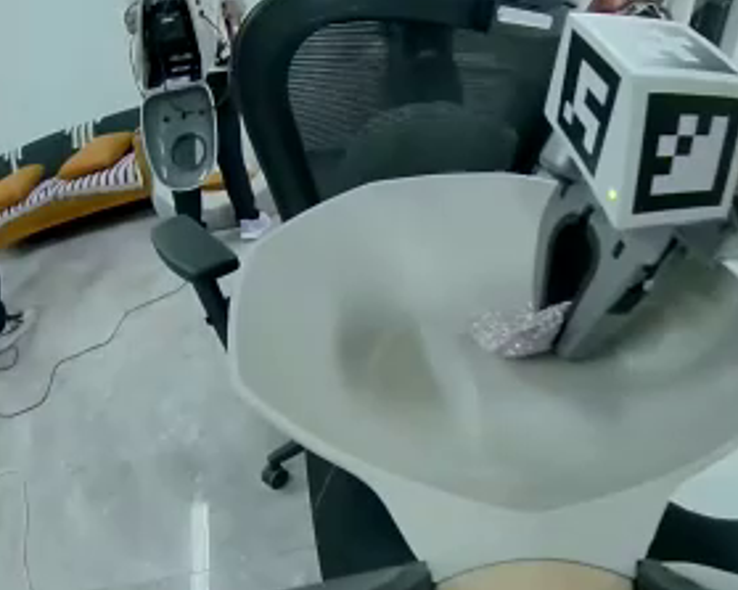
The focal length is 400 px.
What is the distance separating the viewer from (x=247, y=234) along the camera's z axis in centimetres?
236.0

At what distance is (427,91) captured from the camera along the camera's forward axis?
424 millimetres

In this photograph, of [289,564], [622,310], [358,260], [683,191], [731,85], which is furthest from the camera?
[289,564]

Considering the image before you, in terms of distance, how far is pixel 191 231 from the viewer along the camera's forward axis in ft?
2.364

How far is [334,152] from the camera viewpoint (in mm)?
417

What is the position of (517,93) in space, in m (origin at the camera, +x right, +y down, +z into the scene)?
(0.180, -0.283, 0.507)

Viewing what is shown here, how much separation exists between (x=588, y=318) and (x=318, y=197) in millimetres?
311

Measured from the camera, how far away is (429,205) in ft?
1.101

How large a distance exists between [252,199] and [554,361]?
7.552 ft

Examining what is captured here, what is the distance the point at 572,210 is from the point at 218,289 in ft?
1.987

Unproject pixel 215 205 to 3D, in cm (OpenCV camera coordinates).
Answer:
(-89.7, -52.3, 246.9)

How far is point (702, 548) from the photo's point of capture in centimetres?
13.6

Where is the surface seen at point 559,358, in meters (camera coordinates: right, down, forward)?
(0.121, 0.040, 0.236)

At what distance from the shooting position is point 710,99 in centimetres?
10.8

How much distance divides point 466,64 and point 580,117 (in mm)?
312

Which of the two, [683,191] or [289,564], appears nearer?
[683,191]

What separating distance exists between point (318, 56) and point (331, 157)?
10.3cm

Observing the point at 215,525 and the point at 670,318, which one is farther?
the point at 215,525

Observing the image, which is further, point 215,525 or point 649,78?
point 215,525

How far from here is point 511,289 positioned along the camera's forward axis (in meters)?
0.322

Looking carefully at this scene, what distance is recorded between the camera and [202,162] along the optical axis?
6.373 ft

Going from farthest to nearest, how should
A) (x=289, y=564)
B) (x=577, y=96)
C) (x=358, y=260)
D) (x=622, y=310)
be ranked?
(x=289, y=564) > (x=358, y=260) > (x=622, y=310) > (x=577, y=96)

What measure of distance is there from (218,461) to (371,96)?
44.33 inches
